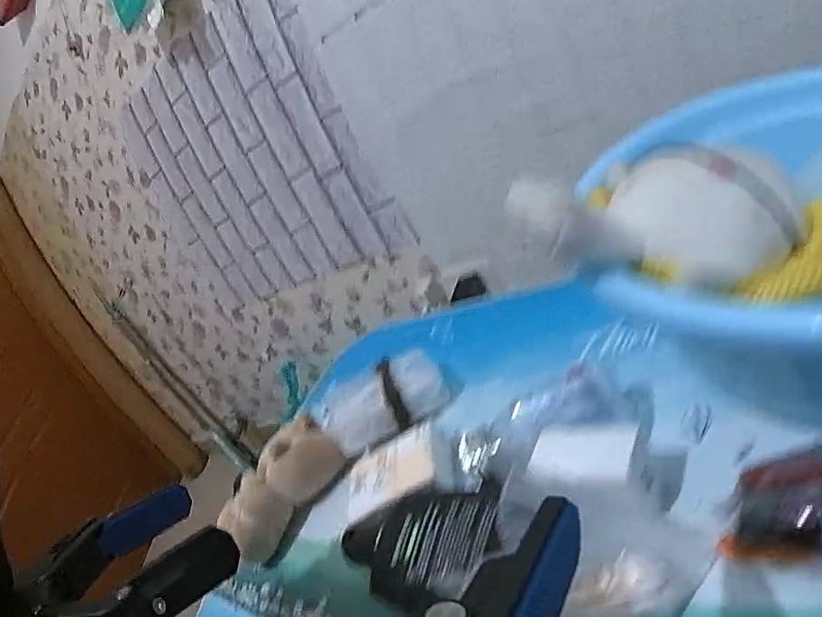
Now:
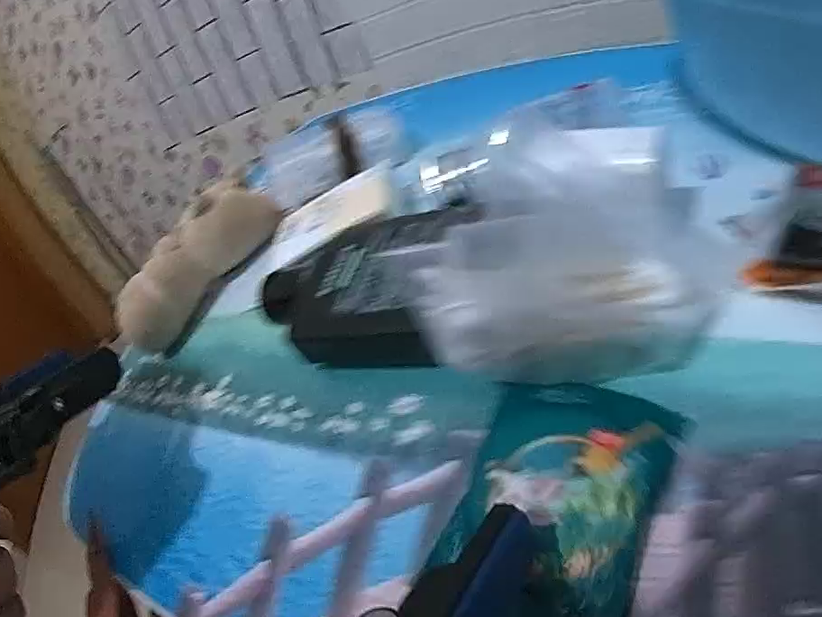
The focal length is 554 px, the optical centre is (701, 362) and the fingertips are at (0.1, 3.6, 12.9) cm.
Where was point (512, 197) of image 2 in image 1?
[524, 505]
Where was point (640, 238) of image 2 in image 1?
[629, 536]
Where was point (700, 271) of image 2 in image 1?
[680, 556]
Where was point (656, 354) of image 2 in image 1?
out of view
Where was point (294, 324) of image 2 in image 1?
[372, 574]
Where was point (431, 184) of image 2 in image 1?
[466, 461]
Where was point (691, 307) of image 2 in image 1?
[672, 588]
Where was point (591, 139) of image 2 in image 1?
[585, 443]
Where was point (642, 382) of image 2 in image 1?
out of view
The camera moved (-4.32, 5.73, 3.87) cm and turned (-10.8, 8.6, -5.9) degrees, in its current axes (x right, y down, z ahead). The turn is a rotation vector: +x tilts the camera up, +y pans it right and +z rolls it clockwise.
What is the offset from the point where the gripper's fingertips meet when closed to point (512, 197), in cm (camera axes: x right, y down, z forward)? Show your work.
Same point in image 1: (524, 505)
Lens distortion: too large to triangulate
Depth ≈ 14.1 cm
Right of the camera ≈ -5.2 cm
Down from the camera ≈ -4.5 cm
From the fingertips = (right, down, depth) - fingertips = (-5.2, -4.5, 14.1) - (0.1, 3.6, 12.9) = (-5.3, -8.1, 1.2) cm
Is that point where the fingertips would close? no
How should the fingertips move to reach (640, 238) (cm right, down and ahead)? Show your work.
Same point in image 1: (629, 536)
Lens distortion: small
Corrected for the turn = (629, 536) rotated by (10.8, -8.6, 5.9) degrees = (534, 418)
Shift in y = 418 - 238 = 180 px
Pixels from centre = 418 - 362 = 56 px
Depth = (focal length · move down - pixels from centre · move ahead) / shift = (554 · 5.73 - 56 · 3.87) / 180 = (3174.42 - 216.72) / 180 = 2957.7 / 180 = 16.4 cm
Right of the camera ≈ -1.9 cm
Down from the camera ≈ -3.8 cm
From the fingertips = (right, down, depth) - fingertips = (-1.9, -3.8, 16.4) - (0.1, 3.6, 12.9) = (-2.0, -7.4, 3.5) cm
Is that point where the fingertips would close? no
